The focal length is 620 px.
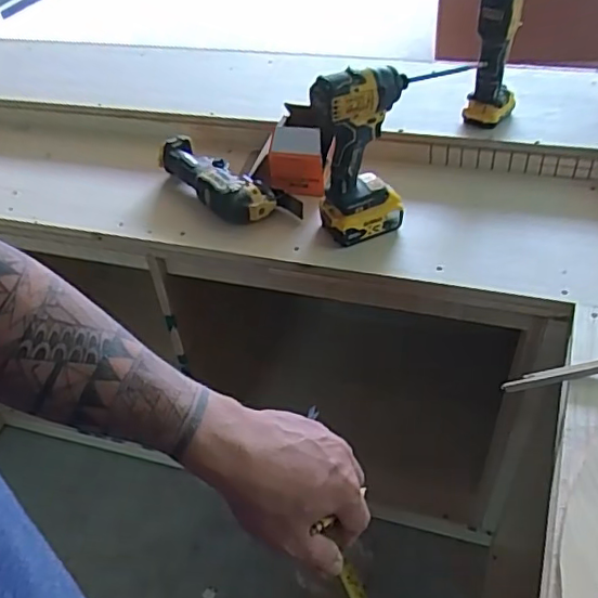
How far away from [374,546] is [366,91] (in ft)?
3.279

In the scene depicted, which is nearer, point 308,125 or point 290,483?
point 290,483

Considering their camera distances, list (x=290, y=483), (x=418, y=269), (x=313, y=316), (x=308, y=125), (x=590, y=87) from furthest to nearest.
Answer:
(x=313, y=316) → (x=590, y=87) → (x=308, y=125) → (x=418, y=269) → (x=290, y=483)

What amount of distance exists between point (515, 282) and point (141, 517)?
103.4 centimetres

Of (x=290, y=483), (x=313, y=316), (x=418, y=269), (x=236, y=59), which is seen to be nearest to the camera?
(x=290, y=483)

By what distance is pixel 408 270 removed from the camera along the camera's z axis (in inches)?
34.98

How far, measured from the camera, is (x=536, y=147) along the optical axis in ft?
3.359

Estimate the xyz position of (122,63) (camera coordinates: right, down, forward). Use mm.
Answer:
(-396, -529, 1389)

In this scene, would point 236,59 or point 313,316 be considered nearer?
point 236,59

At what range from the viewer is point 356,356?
1626mm

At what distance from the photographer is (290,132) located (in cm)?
101.7

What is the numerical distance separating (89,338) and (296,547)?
0.661 ft

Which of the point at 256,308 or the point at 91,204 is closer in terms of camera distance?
the point at 91,204

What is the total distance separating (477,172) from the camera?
106.7cm

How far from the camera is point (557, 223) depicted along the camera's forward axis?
37.36 inches

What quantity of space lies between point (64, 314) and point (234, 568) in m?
1.122

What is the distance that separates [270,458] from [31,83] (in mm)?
1402

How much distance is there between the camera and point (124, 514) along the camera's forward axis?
56.46 inches

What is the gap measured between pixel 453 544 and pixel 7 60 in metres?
1.516

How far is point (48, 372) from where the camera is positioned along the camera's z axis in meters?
0.385

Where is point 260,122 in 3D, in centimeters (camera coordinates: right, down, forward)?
(-7.1, -32.4, 114.1)

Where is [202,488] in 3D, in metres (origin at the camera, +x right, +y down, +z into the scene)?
(-0.237, 0.461, 1.500)

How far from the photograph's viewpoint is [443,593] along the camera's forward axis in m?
1.277
